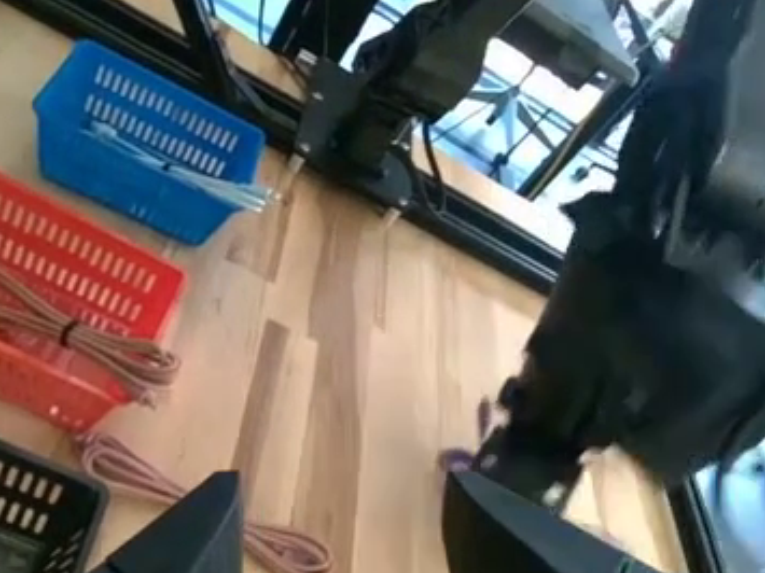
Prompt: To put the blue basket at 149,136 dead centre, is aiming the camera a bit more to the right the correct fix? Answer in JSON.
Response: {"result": "no"}

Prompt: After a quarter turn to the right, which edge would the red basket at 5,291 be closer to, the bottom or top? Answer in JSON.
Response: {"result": "top"}

